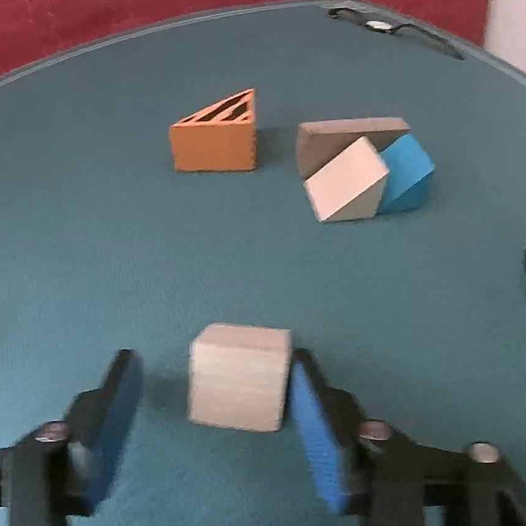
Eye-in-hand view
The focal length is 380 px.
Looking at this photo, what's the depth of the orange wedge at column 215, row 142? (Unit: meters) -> 0.187
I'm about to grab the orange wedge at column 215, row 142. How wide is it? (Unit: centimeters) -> 4.4
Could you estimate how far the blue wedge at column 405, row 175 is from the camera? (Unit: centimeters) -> 16.4
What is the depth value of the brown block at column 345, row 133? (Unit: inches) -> 6.7
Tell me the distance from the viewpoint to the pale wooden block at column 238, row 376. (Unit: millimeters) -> 111
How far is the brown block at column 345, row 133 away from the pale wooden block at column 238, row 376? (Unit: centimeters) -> 12.6
